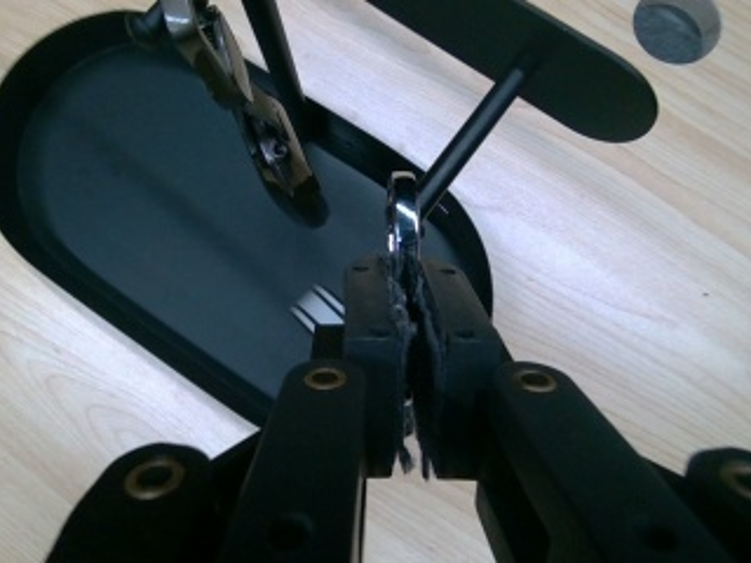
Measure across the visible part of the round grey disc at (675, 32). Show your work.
Real span ≈ 4.9 cm
Endpoints: (634, 32), (719, 32)
Span in the image = 719 − 634 = 85 px
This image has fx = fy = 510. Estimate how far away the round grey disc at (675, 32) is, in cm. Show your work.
Depth = focal length × real span ÷ span in the image = 510 × 4.9 ÷ 85 = 29.4 cm
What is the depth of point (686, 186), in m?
0.28
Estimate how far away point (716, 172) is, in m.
0.28
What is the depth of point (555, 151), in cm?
28.9
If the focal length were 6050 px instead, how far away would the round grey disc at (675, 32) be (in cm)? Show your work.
Depth = focal length × real span ÷ span in the image = 6050 × 4.9 ÷ 85 = 348.8 cm
